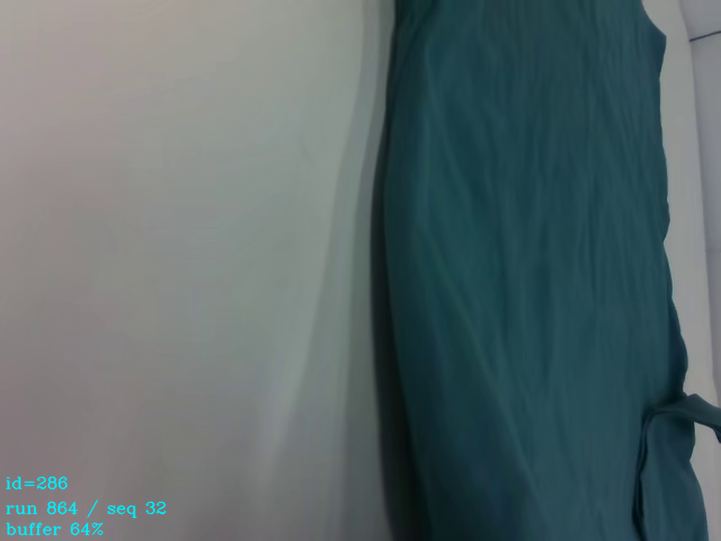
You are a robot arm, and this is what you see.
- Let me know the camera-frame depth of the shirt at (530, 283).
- 12.8 inches
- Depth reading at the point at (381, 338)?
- 8.4 inches
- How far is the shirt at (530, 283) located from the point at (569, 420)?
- 3.1 inches
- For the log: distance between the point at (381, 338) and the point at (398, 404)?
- 0.9 inches
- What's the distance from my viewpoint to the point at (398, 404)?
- 8.6 inches
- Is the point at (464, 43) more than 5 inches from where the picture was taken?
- Yes
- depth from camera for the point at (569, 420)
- 13.8 inches
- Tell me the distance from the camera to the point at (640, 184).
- 23.5 inches
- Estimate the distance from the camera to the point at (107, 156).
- 5.3 inches
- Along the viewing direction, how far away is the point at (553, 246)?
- 14.4 inches
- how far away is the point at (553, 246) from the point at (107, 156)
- 10.9 inches
